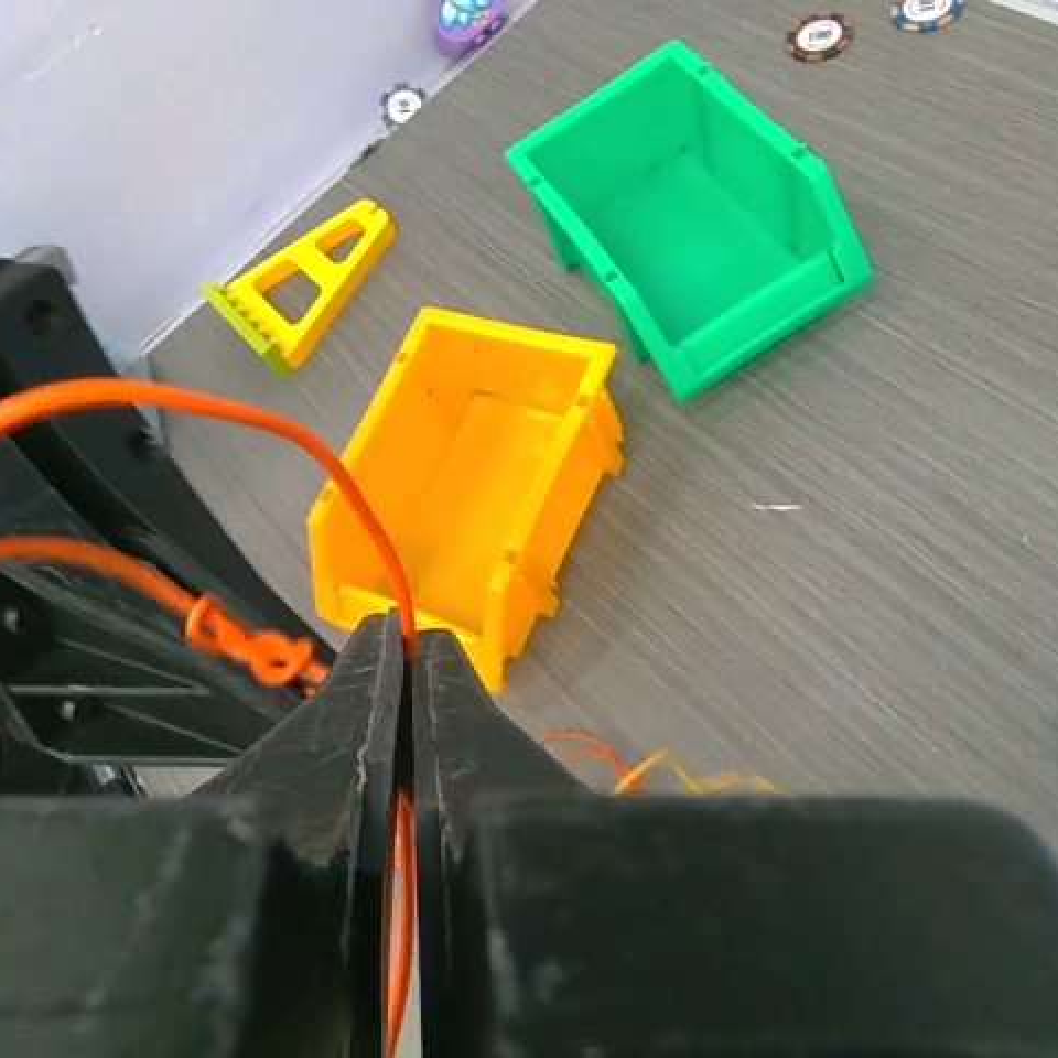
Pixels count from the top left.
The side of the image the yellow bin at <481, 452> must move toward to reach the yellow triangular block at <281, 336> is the left.
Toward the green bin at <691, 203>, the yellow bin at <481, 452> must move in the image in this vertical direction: up.
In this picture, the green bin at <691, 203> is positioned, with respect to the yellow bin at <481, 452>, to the right.
